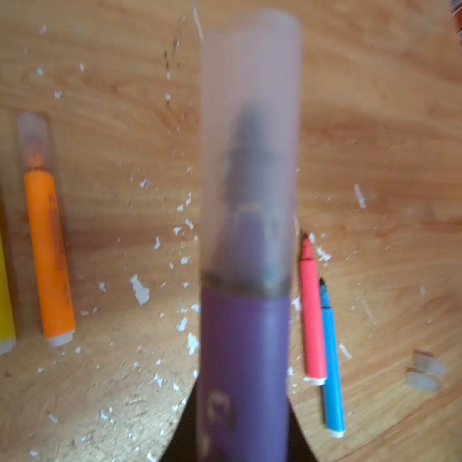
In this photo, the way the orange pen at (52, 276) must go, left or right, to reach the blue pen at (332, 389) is right.
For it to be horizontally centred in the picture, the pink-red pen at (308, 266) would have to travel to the left.
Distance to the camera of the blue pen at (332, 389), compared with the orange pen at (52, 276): farther.
